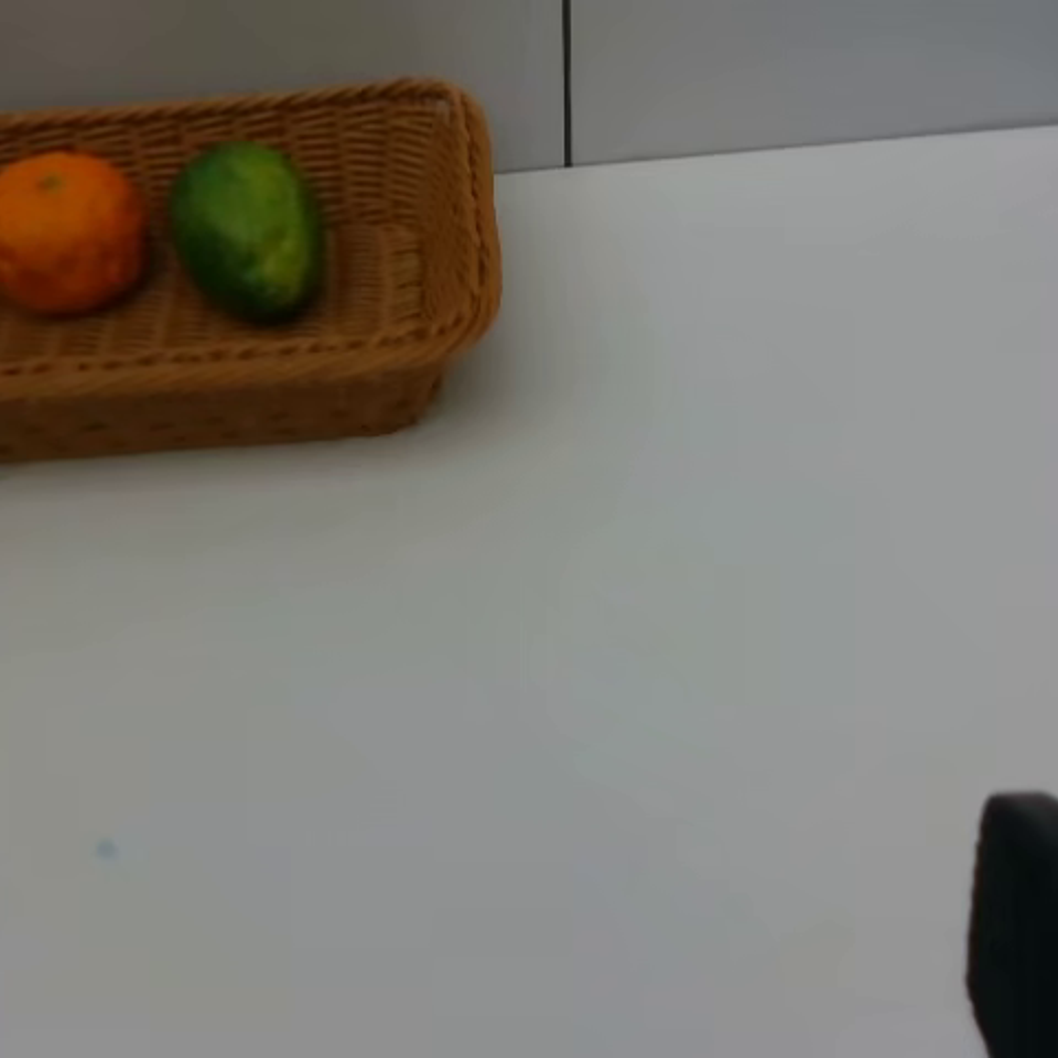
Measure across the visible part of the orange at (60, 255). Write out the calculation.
Real size ~ 7.0 cm
Endpoints: (60, 153), (60, 314)
Size in pixels = 314 - 153 = 161 px
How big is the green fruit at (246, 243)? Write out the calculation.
Real size ~ 7.6 cm
Endpoints: (246, 144), (246, 318)
Size in pixels = 318 - 144 = 174 px
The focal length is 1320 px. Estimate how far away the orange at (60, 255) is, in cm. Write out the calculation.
Distance from the camera = focal length * real size / size in pixels = 1320 * 7.0 / 161 = 57.4 cm
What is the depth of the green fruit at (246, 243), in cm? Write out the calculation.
Distance from the camera = focal length * real size / size in pixels = 1320 * 7.6 / 174 = 57.7 cm
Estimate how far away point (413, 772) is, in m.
0.42
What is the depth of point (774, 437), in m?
0.52
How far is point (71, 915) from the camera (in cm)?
39.8
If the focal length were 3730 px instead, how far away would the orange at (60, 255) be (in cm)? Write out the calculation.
Distance from the camera = focal length * real size / size in pixels = 3730 * 7.0 / 161 = 162.2 cm
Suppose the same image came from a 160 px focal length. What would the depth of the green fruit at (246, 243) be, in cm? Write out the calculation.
Distance from the camera = focal length * real size / size in pixels = 160 * 7.6 / 174 = 7.0 cm
